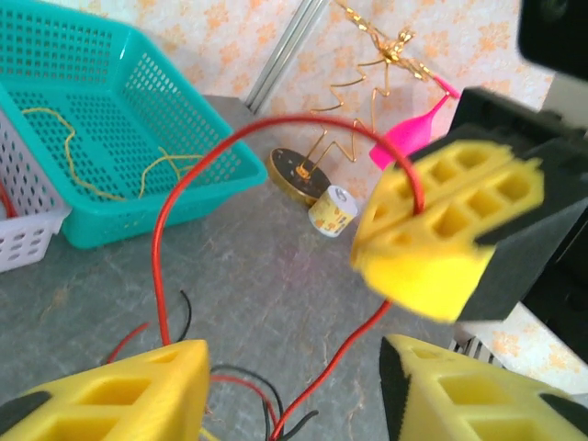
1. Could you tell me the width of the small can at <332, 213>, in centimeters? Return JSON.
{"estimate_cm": 9.4}
